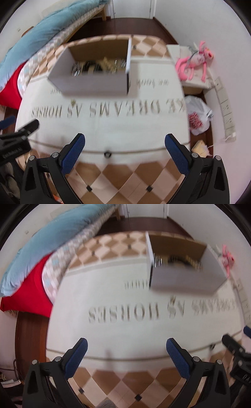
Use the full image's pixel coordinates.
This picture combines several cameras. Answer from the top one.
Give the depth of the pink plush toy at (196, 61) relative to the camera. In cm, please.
Approximately 51cm.
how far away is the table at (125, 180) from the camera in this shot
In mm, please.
The depth is 143mm.
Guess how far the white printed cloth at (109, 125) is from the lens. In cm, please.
19cm from the camera.
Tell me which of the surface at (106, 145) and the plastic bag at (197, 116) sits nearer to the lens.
The surface at (106, 145) is in front.
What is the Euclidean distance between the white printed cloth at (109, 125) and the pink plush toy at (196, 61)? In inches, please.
Roughly 29in.
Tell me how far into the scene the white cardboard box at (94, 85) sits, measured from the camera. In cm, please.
Approximately 18cm.
